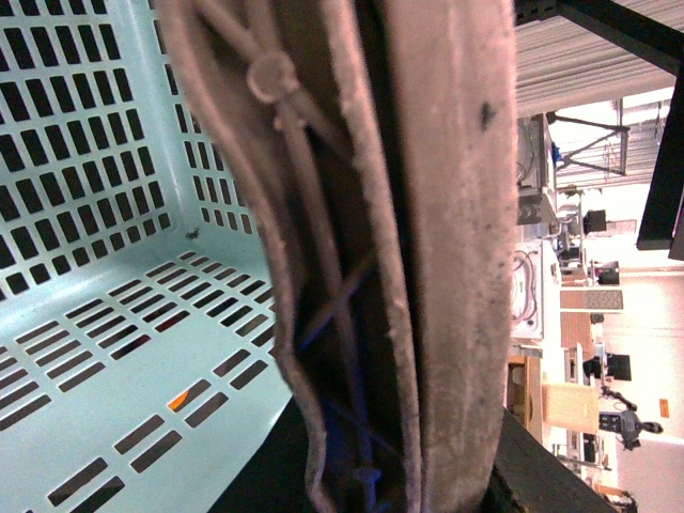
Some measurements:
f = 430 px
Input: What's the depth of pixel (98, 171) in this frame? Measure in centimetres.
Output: roughly 30.3 cm
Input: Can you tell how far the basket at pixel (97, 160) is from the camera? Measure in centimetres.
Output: roughly 30.1 cm
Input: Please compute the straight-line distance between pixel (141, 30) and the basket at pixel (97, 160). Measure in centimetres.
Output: roughly 9.5 cm
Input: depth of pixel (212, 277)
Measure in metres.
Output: roughly 0.331 m
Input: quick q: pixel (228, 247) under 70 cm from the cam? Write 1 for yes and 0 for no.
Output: 1
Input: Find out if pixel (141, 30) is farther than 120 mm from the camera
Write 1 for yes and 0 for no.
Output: 1
